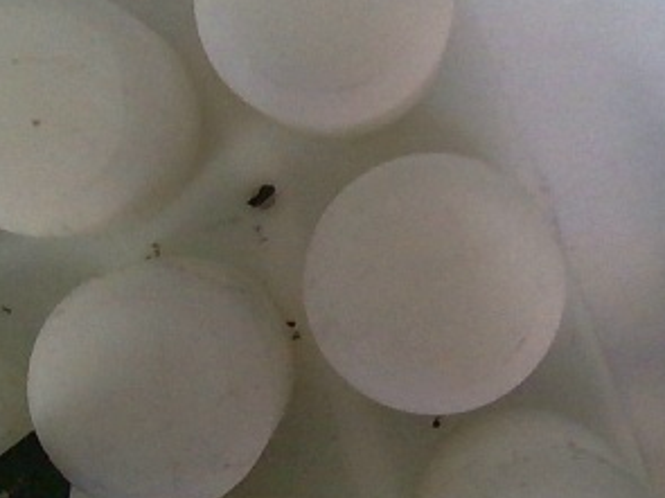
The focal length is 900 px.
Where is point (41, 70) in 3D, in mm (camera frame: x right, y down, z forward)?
(-29, -17, 88)

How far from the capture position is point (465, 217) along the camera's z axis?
3.43 inches

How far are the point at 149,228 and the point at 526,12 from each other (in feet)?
0.17

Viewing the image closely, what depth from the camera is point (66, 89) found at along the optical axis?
0.09 meters

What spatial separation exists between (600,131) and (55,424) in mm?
70

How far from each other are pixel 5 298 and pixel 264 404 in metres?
0.04

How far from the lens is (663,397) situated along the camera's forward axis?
10.8 cm

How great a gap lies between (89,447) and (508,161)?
0.06 meters

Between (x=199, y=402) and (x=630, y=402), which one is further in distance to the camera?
(x=630, y=402)

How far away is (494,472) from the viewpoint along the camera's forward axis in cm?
9.0

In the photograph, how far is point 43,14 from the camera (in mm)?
89

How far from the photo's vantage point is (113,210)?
0.301 feet

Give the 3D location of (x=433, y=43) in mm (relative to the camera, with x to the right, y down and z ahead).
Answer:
(10, -20, 88)

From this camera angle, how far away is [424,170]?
0.289 ft

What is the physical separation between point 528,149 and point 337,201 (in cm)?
3.1

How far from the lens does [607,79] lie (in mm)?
107

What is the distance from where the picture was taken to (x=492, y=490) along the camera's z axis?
0.293 ft

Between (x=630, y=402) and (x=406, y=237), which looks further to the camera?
(x=630, y=402)

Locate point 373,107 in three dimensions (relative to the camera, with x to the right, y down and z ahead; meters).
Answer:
(0.004, -0.014, 0.088)

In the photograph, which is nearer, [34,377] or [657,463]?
[34,377]
